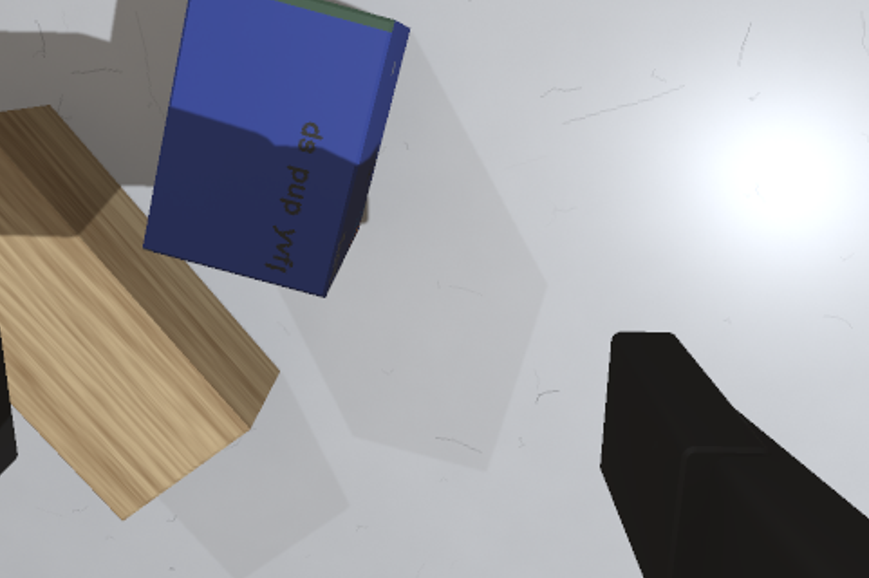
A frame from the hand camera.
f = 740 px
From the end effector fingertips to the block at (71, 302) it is 10.8cm.
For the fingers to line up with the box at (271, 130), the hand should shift 1.3cm left.
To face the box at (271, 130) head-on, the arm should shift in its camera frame up.
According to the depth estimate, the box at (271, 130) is 16.1cm from the camera.
